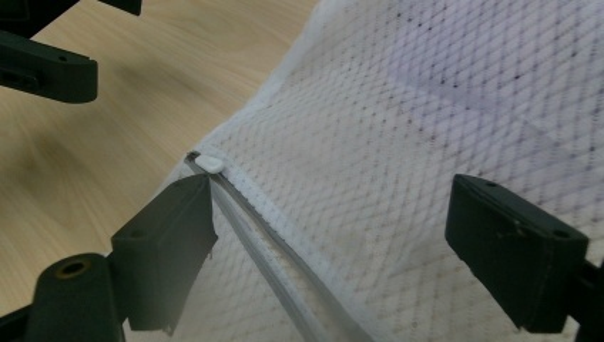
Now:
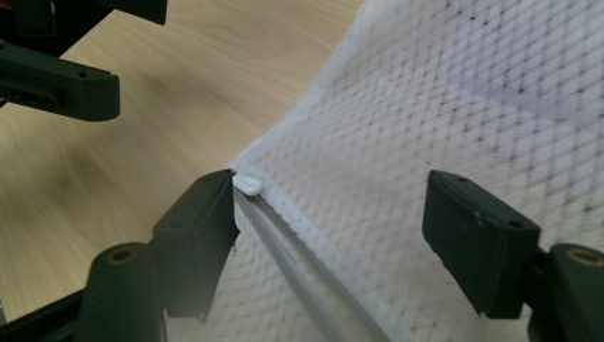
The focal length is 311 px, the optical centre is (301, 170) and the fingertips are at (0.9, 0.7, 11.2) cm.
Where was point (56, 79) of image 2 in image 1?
[37, 61]
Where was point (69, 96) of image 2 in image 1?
[49, 78]
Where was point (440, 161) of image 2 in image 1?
[388, 149]
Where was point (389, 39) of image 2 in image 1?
[340, 36]
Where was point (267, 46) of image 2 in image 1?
[233, 39]
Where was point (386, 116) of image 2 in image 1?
[337, 104]
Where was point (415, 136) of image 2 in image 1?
[367, 126]
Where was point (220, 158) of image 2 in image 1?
[186, 142]
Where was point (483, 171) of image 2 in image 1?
[422, 157]
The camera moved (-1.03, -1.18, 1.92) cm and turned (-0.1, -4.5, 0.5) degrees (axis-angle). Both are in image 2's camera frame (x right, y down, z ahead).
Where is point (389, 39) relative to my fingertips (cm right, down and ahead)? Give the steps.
Match in image 1: (340, 36)
Lens distortion: small
Without the rotation = (340, 36) rotated by (0.1, 4.5, -0.5) degrees = (364, 33)
Parallax in x = 364 - 389 = -25 px
Pixels from centre = 364 - 301 = 63 px
Depth = (focal length * move right - pixels from centre * move ahead) / parallax = (311 * (-1.03) - 63 * 1.92) / (-25) = (-320.33 - 120.96) / (-25) = -441.29 / (-25) = 17.7 cm
Right of the camera = (x - centre x) * depth / focal length = (389 - 301) * 17.7 / 311 = 5.0 cm
Down from the camera = (y - centre y) * depth / focal length = (39 - 170) * 17.7 / 311 = -7.5 cm
From the fingertips = (right, down, depth) - fingertips = (5.0, -7.5, 17.7) - (0.9, 0.7, 11.2) = (4.1, -8.2, 6.5) cm
If I closed now, would that point be between the fingertips? no
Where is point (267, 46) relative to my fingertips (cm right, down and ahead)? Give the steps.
Match in image 1: (233, 39)
Lens distortion: small
Without the rotation = (233, 39) rotated by (0.1, 4.5, -0.5) degrees = (257, 41)
Parallax in x = 257 - 267 = -10 px
Pixels from centre = 257 - 301 = -44 px
Depth = (focal length * move right - pixels from centre * move ahead) / parallax = (311 * (-1.03) - (-44) * 1.92) / (-10) = (-320.33 - (-84.48)) / (-10) = -235.85 / (-10) = 23.6 cm
Right of the camera = (x - centre x) * depth / focal length = (267 - 301) * 23.6 / 311 = -2.6 cm
Down from the camera = (y - centre y) * depth / focal length = (46 - 170) * 23.6 / 311 = -9.4 cm
From the fingertips = (right, down, depth) - fingertips = (-2.6, -9.4, 23.6) - (0.9, 0.7, 11.2) = (-3.5, -10.1, 12.4) cm
If I closed now, would that point be between the fingertips? no
